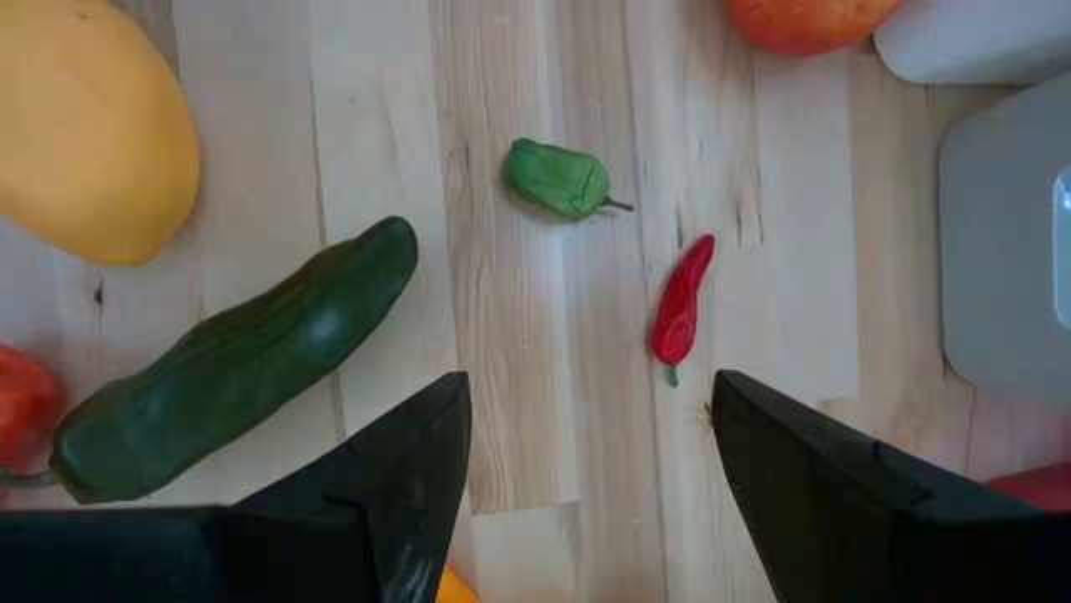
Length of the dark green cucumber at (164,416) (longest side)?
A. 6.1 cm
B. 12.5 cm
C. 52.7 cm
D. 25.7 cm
B.

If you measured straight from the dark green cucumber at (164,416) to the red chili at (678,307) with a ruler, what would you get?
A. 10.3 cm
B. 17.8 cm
B.

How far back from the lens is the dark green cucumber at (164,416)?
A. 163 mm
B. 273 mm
A.

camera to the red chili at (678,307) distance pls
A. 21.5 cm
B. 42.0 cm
A.

